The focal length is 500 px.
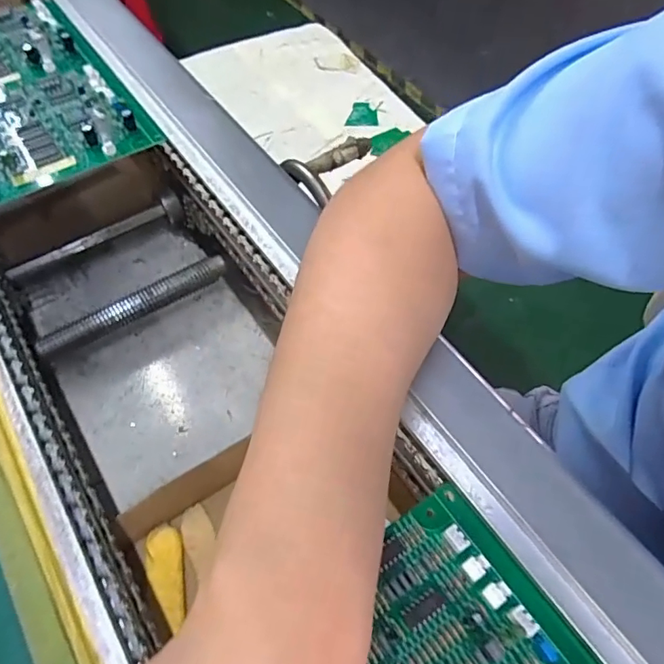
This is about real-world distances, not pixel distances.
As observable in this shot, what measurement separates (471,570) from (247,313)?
0.26 meters

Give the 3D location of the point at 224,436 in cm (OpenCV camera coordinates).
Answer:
(-7.6, 7.4, 34.0)

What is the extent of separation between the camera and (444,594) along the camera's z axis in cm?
20.2

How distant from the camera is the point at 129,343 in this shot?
388 mm

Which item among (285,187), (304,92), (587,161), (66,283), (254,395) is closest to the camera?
(587,161)

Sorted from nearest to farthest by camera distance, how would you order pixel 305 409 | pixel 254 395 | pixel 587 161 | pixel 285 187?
pixel 305 409, pixel 587 161, pixel 285 187, pixel 254 395

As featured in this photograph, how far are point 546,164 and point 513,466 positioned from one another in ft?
0.42

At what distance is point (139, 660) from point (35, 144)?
1.109 feet

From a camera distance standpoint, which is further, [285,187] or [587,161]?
[285,187]

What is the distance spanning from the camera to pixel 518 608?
19.6cm

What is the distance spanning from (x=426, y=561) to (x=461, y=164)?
0.539 feet

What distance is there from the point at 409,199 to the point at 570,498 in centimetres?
14.7

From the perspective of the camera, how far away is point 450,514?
221 mm

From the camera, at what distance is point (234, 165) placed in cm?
33.0

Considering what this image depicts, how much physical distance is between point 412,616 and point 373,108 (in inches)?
30.23

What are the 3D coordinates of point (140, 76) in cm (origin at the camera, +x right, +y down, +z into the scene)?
(-14.7, -19.4, 38.6)

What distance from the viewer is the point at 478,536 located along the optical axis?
8.59 inches

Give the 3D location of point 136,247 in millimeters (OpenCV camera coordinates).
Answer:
(-176, -75, 443)

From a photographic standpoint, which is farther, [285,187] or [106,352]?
[106,352]

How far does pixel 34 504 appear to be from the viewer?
206 millimetres

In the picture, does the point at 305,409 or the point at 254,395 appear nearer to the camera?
the point at 305,409

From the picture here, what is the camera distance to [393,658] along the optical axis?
188mm

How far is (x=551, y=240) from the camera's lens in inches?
7.68
